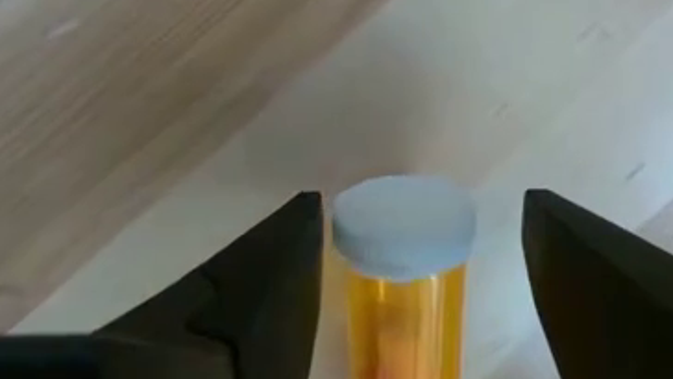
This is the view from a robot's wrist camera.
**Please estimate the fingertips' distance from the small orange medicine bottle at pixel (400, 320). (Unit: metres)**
About 0.02 metres

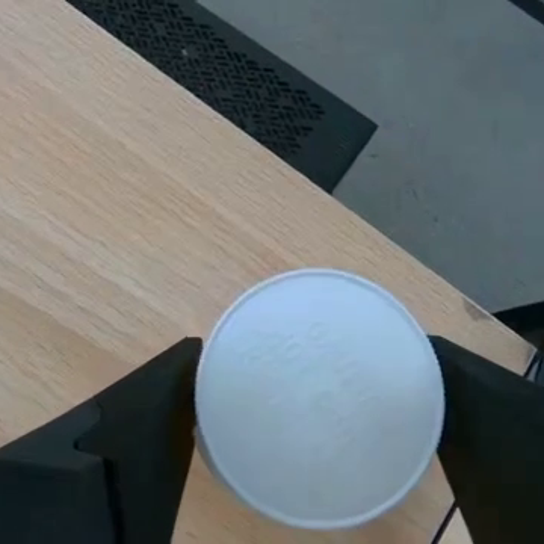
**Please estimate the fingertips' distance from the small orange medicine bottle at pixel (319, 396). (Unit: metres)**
About 0.03 metres

